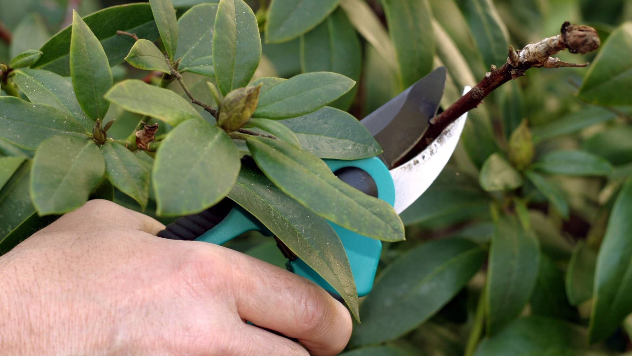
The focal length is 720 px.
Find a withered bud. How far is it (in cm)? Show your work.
Position in the image: (238, 107)
Opposite edges: (222, 128), (260, 83)
Apparent span = √((260 - 222)² + (128 - 83)²) = 59 px
True span ≈ 2.4 cm
Depth = focal length × true span / apparent span = 720 × 2.4 / 59 = 29.3 cm
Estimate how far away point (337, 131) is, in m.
0.33
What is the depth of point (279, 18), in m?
0.44
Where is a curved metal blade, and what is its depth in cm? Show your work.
Position in the image: (426, 165)
Opposite edges: (394, 207), (470, 88)
Apparent span = √((470 - 394)² + (207 - 88)²) = 141 px
True span ≈ 7.3 cm
Depth = focal length × true span / apparent span = 720 × 7.3 / 141 = 37.3 cm
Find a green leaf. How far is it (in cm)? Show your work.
Position in the image: (324, 189)
Opposite edges: (246, 141), (403, 239)
Apparent span = √((403 - 246)² + (239 - 141)²) = 185 px
True span ≈ 7.5 cm
Depth = focal length × true span / apparent span = 720 × 7.5 / 185 = 29.2 cm
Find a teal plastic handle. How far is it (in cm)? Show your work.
Position in the image: (349, 239)
Opposite edges: (196, 239), (393, 202)
Apparent span = √((393 - 196)² + (239 - 202)²) = 200 px
True span ≈ 10.0 cm
Depth = focal length × true span / apparent span = 720 × 10.0 / 200 = 36.0 cm
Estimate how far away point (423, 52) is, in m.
0.48
